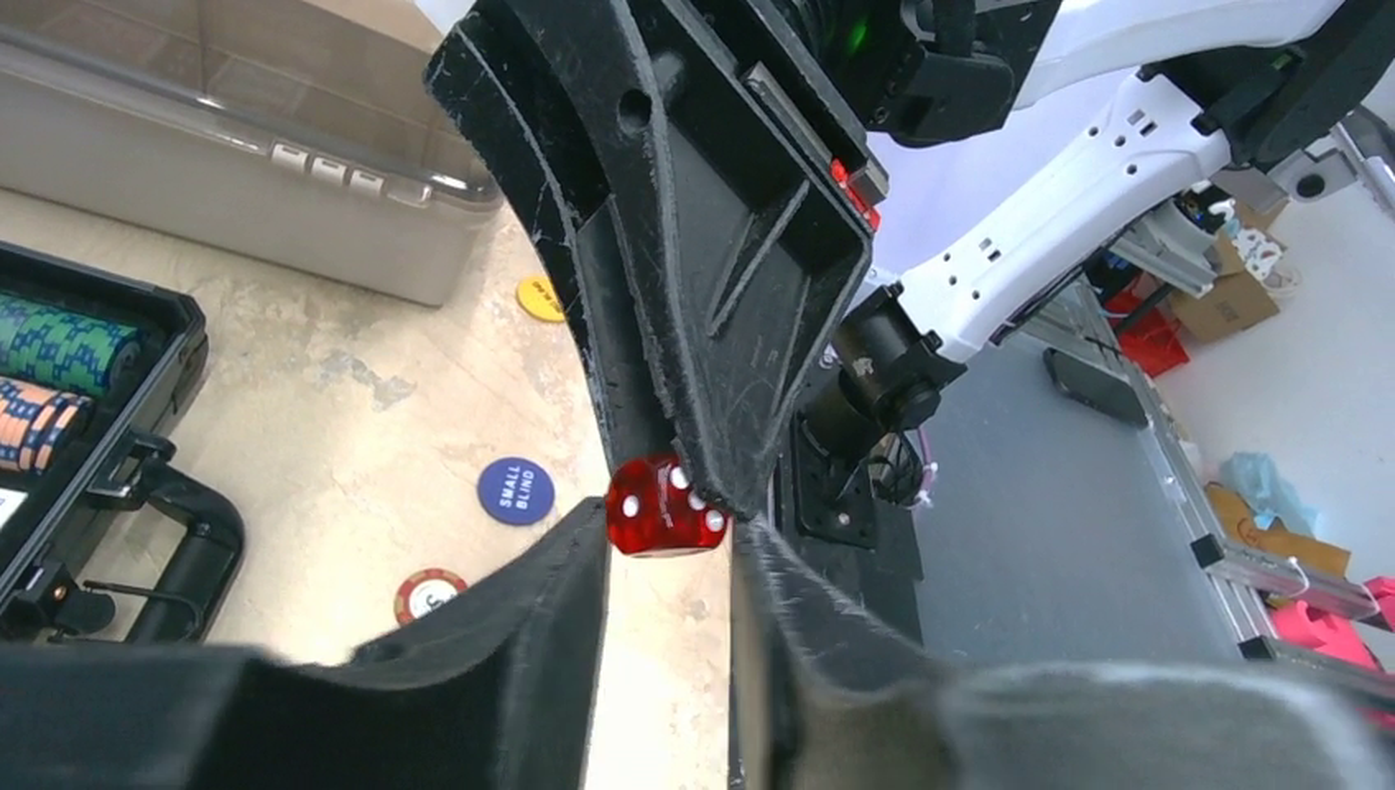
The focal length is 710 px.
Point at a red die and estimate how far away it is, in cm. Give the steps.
Position in the image: (660, 519)
Edge pixels: (606, 505), (708, 505)
Size in the image = 708 − 606 = 102 px
True size ≈ 1.9 cm
Distance = focal length × true size ÷ size in the image = 710 × 1.9 ÷ 102 = 13.2 cm
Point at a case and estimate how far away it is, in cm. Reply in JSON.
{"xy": [109, 476], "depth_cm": 30.7}
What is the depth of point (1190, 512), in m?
0.792
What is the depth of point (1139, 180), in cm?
39.4
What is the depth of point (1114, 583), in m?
0.659
